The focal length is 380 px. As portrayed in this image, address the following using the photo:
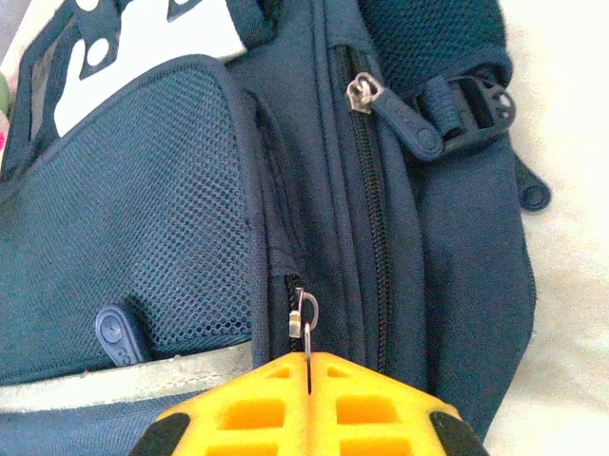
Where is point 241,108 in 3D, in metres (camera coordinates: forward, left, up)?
(0.110, 0.019, 0.036)

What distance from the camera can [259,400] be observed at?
0.230 ft

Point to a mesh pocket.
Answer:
(143, 218)

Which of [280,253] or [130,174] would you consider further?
[130,174]

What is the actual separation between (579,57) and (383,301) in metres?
0.164

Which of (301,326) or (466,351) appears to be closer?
(301,326)

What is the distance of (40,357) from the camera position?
0.139m

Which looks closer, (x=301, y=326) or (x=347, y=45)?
(x=301, y=326)

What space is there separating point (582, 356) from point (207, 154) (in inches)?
6.30

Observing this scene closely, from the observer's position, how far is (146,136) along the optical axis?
0.131 metres

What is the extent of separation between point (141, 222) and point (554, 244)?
0.551ft

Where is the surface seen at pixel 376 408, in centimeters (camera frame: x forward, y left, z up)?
(7.1, -1.4, -3.4)

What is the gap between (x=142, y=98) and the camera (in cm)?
13.4

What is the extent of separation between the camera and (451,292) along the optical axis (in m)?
0.136

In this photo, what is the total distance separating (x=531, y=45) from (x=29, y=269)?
26.2 centimetres

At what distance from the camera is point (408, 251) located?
0.425ft

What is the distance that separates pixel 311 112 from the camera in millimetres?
128

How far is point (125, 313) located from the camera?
11.1 cm
